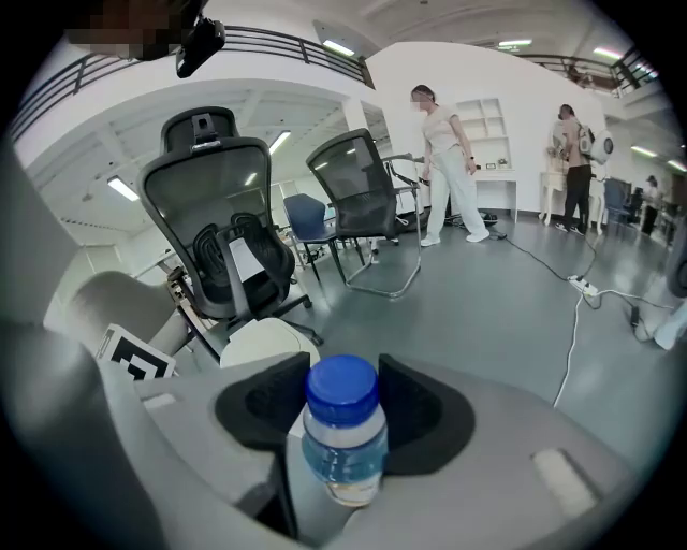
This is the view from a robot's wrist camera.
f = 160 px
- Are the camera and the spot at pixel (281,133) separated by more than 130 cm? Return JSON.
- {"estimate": true}
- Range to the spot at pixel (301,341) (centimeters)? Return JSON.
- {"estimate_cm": 36.5}
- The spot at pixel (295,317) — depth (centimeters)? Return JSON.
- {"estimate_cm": 112.1}
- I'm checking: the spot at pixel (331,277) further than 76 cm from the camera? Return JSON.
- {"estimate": true}
